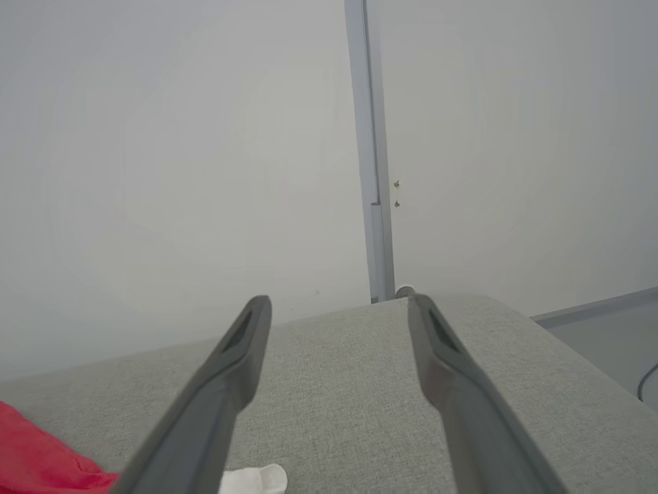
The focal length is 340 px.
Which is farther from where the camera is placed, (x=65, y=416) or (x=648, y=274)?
(x=648, y=274)

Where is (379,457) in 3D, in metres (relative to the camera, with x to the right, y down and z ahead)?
(0.038, 0.160, 0.255)

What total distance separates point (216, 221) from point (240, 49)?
0.254 metres

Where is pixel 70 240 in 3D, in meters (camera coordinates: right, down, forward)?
(-0.389, -0.010, 0.500)

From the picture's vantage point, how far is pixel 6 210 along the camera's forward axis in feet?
1.532

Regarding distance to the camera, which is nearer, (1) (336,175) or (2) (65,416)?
(2) (65,416)

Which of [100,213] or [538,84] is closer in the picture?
[100,213]

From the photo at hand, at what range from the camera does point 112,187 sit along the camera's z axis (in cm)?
49.0

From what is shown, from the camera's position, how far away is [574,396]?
300mm

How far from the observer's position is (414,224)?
0.667 metres

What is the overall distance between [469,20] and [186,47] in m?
0.457

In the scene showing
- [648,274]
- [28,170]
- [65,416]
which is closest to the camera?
[65,416]

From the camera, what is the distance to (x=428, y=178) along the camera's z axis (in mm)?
641

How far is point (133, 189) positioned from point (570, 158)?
82.6cm

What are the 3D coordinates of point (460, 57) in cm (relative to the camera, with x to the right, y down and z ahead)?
(22.7, -32.8, 57.7)

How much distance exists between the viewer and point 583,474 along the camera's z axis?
0.231 m

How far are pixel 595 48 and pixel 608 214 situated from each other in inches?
14.34

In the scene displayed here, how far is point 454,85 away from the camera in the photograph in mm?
591

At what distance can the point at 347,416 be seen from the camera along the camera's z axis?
29.2 cm

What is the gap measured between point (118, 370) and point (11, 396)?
0.401 feet

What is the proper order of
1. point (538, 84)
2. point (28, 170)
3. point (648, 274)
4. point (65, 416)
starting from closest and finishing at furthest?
point (65, 416) < point (28, 170) < point (538, 84) < point (648, 274)

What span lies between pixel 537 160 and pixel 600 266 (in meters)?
0.360

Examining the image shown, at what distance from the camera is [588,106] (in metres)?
0.663
